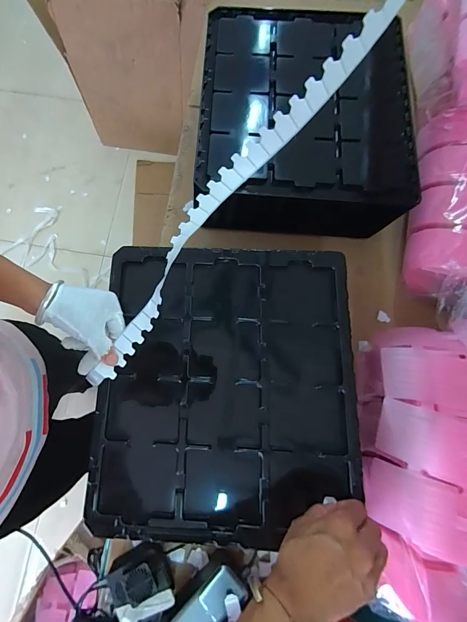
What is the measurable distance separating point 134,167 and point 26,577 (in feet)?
5.226

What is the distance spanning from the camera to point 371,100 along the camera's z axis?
1.822 ft

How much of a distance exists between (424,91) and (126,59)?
2.923 feet

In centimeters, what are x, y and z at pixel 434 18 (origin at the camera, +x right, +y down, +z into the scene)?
(39.6, -60.7, 67.8)

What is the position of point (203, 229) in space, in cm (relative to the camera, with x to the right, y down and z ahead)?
(-6.9, -17.1, 63.3)

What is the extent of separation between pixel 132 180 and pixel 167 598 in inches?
54.53

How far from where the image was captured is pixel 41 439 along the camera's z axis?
429 millimetres

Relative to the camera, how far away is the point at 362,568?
1.184 ft

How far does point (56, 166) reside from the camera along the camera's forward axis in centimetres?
133.5

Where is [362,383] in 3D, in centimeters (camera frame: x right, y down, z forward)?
(18.8, 10.2, 57.5)

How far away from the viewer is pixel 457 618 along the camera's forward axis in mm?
458

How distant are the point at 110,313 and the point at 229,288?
236 mm

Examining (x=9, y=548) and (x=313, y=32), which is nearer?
(x=313, y=32)

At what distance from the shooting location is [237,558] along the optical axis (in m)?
0.546

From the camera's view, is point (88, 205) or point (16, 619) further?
point (88, 205)

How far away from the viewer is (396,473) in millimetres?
484

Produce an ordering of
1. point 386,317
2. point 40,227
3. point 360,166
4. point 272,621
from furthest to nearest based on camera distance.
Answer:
point 40,227 > point 386,317 > point 360,166 > point 272,621

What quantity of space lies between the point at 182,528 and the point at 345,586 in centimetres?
18.0

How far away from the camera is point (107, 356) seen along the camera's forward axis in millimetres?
419

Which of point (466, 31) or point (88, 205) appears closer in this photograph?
point (466, 31)

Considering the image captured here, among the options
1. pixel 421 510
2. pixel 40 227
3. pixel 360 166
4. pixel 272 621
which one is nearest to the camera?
pixel 272 621

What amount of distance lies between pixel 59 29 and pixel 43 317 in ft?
3.512

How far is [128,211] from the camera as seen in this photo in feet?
4.435
